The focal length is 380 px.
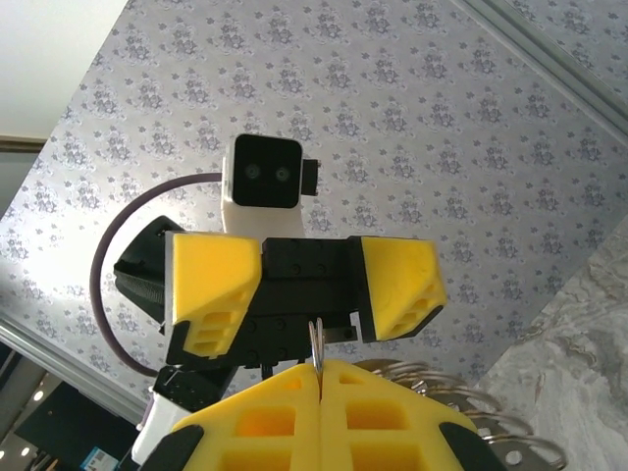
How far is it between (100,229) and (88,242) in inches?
1.53

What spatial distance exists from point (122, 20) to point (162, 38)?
78mm

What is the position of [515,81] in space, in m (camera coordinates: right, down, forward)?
(0.363, -0.279, 0.688)

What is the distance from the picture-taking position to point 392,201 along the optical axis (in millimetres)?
731

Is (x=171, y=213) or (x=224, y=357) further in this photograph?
(x=171, y=213)

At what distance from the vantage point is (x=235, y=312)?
14.0cm

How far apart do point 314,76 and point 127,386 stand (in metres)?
0.741

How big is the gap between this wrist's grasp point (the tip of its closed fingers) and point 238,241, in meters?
0.058

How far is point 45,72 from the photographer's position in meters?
2.011

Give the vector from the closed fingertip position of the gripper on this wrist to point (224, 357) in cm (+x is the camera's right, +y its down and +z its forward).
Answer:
(-4.5, 2.3, 9.1)

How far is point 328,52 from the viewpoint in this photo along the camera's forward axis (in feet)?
2.257

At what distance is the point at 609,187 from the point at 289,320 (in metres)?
0.779

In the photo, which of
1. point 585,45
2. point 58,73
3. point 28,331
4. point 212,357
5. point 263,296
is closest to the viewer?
point 212,357

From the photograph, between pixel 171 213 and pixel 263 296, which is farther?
pixel 171 213

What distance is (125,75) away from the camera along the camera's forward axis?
70.1cm

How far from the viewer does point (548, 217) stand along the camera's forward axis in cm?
73.1

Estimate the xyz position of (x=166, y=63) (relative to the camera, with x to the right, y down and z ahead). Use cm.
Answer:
(-27.3, -31.6, 69.6)

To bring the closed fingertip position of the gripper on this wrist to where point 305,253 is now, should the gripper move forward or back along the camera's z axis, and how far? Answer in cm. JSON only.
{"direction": "forward", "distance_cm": 13.0}

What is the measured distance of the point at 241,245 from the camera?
0.132 metres

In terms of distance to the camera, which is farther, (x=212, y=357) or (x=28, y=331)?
(x=28, y=331)

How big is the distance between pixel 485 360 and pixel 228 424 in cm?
84.0

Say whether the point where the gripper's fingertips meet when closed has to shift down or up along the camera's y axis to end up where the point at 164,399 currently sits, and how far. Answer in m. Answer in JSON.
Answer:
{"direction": "down", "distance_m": 0.104}

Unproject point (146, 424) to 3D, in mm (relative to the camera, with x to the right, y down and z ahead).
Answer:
(-171, 192, 386)

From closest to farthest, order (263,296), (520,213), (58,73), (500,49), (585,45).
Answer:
(263,296), (585,45), (500,49), (520,213), (58,73)

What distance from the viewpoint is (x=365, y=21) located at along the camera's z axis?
26.66 inches

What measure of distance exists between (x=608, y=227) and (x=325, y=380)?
2.835 ft

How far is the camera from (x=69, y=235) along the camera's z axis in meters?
0.757
